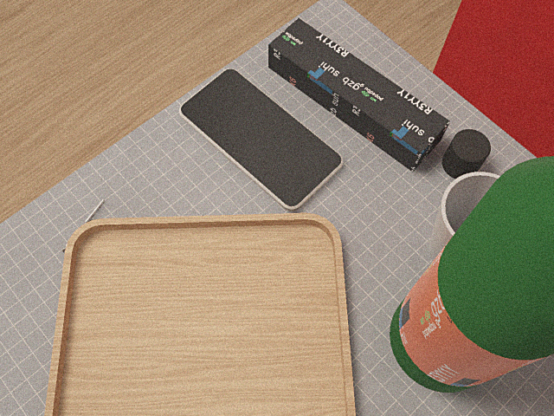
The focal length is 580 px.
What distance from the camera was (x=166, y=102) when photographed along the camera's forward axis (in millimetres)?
1534

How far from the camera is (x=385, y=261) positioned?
20.16 inches

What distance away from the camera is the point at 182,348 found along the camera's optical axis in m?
0.48

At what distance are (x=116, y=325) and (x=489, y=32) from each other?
0.81 m

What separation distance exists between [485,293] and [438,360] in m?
0.13

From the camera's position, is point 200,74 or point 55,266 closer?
point 55,266

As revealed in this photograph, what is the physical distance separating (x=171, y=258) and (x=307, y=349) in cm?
14.3

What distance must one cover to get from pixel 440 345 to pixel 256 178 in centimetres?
23.7

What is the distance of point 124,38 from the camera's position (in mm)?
1621

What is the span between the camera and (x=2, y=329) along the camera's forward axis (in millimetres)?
485

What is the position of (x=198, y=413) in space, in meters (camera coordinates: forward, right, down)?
(0.456, -0.062, 0.163)

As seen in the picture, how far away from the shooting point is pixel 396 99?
538 mm

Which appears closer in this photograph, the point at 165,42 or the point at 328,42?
the point at 328,42

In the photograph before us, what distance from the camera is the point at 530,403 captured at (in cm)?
46.3

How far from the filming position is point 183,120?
22.49 inches

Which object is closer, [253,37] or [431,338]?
[431,338]

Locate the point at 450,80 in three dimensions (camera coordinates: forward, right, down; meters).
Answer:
(1.139, 0.344, -0.253)
